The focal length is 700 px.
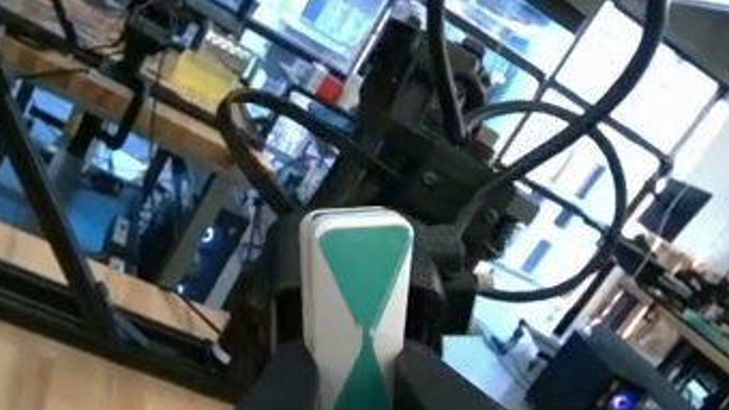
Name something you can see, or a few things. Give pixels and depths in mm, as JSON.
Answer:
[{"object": "green-and-white striped stick", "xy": [361, 396], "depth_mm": 101}]

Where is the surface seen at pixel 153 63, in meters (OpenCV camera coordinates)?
(-0.513, -0.341, 1.685)

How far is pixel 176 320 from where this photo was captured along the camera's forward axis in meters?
0.76

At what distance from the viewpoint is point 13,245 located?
2.314ft

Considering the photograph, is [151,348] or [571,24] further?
[571,24]

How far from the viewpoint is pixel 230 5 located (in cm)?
380.4

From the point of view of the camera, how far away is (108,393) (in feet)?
1.95

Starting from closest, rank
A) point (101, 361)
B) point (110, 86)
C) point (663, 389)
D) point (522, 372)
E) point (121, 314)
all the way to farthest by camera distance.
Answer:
point (101, 361) → point (121, 314) → point (110, 86) → point (663, 389) → point (522, 372)

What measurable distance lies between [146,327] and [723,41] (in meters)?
5.27

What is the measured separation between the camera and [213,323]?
2.610 ft

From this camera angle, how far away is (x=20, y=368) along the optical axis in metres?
0.56

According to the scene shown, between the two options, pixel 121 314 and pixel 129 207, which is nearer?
pixel 121 314

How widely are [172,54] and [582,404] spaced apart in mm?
2815

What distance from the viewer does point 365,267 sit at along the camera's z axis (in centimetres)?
9.9

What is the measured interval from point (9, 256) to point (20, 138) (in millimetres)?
178

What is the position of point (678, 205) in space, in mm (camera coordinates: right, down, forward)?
(1992, 11, 4680)

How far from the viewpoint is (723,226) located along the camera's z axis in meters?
4.75

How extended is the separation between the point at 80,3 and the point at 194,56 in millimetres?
309
